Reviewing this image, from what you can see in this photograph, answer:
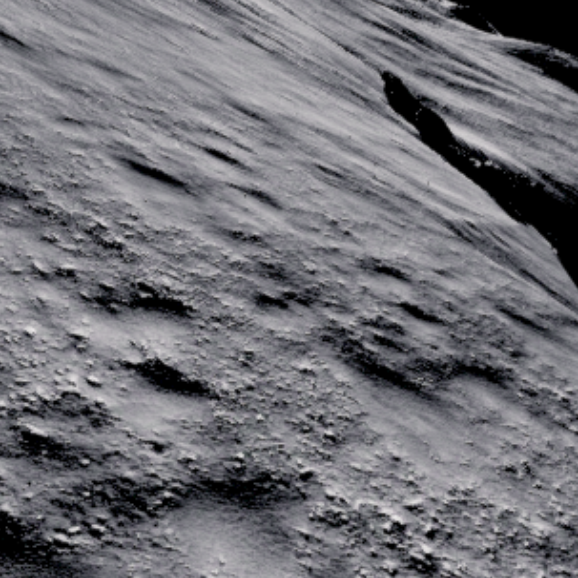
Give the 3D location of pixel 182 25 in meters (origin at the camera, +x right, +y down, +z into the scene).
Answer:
(-2.92, -6.99, 17.44)

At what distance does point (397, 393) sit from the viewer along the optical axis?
236 inches

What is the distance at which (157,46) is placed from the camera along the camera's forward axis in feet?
46.2

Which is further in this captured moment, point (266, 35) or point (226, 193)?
point (266, 35)

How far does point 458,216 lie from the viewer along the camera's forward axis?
13369 millimetres

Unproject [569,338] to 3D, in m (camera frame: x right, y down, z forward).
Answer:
(4.33, 0.82, 9.56)

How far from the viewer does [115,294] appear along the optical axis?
17.7ft

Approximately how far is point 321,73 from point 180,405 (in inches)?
758

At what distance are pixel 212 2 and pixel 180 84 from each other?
12701mm

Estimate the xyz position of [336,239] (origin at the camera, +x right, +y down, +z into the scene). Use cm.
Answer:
(67, -66, 890)

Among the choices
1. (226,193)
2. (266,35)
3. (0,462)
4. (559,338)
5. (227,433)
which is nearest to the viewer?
(0,462)

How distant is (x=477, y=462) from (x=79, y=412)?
3602mm

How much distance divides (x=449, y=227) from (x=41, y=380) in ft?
31.5

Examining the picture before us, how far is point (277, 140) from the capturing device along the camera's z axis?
1204 cm

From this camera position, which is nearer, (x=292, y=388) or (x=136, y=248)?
(x=292, y=388)

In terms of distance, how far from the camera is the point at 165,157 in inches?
346

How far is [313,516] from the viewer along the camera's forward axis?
4.12 metres

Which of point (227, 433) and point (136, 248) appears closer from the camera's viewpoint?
point (227, 433)

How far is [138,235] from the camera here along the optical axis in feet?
21.4

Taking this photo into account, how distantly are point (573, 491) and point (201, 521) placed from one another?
3979mm

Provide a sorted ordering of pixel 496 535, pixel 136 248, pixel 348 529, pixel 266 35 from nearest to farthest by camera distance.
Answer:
pixel 348 529 → pixel 496 535 → pixel 136 248 → pixel 266 35

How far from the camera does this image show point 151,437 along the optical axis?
411 cm

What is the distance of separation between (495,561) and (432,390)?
2.11 m
